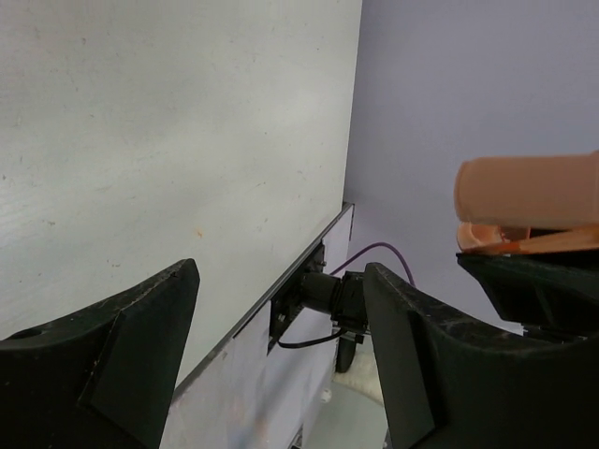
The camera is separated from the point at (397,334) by 101 mm.
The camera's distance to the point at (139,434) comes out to 97 mm.
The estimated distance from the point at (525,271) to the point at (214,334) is 315 mm.
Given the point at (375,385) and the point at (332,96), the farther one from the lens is the point at (375,385).
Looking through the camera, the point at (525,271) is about 154 mm away.
